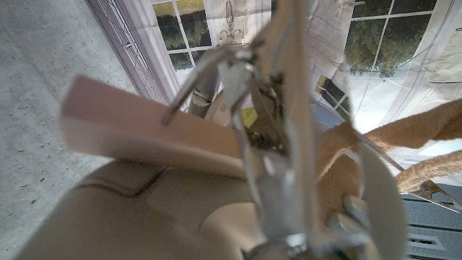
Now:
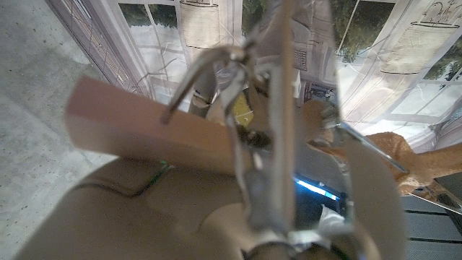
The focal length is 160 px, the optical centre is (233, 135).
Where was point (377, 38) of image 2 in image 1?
[417, 49]
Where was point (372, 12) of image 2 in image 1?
[406, 26]
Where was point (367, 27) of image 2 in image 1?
[403, 40]
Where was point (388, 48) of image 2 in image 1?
[433, 57]
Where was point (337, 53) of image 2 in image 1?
[372, 69]
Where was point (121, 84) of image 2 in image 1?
hidden
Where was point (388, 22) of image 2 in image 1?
[427, 32]
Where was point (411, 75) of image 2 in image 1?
out of view
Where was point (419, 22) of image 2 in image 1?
out of view
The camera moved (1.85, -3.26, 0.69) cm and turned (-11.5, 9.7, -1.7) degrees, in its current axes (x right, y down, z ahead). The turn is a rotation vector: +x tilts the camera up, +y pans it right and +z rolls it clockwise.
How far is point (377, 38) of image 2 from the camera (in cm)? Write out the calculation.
In image 1: (417, 49)
Lens distortion: small, but non-square pixels can throw off triangulation
Depth: about 39.8 cm
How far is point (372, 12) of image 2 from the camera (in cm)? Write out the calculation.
In image 1: (406, 26)
Lens distortion: small, but non-square pixels can throw off triangulation
Depth: about 37.1 cm
